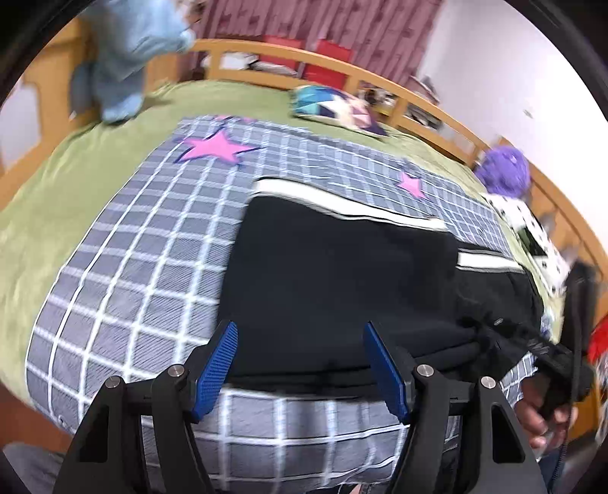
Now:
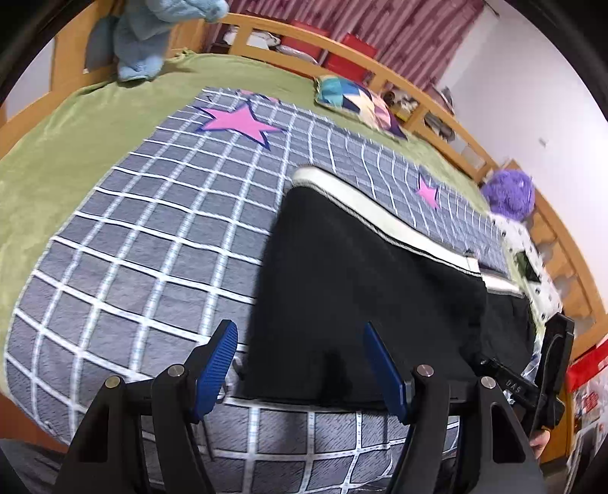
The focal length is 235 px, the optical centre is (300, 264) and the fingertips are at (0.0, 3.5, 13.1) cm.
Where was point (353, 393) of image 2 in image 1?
[332, 378]
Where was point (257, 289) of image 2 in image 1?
[227, 292]
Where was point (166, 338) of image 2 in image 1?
[152, 338]
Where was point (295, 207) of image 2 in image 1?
[259, 216]
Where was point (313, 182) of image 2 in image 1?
[278, 192]
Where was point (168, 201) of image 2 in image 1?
[153, 227]
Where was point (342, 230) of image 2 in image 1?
[314, 229]
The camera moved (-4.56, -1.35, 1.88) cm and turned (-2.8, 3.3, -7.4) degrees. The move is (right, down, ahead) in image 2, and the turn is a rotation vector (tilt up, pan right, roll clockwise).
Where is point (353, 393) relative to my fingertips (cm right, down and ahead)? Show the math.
Same point in image 1: (332, 378)
Lens distortion: too large to triangulate
Depth by eye ≈ 15.1 cm
Right of the camera ≈ 3.9 cm
Down from the camera ≈ 9.5 cm
From the fingertips = (right, down, depth) − fingertips = (3.9, 9.5, 15.1) − (0.0, 3.5, 13.1) = (3.9, 6.0, 2.0) cm
Between the fingers? no
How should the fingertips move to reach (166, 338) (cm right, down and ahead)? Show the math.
Same point in image 1: (152, 338)
Lens distortion: too large to triangulate
Depth by eye ≈ 13.3 cm
Right of the camera ≈ -9.0 cm
Down from the camera ≈ 5.0 cm
From the fingertips = (right, down, depth) − fingertips = (-9.0, 5.0, 13.3) − (0.0, 3.5, 13.1) = (-9.0, 1.5, 0.2) cm
Between the fingers? no
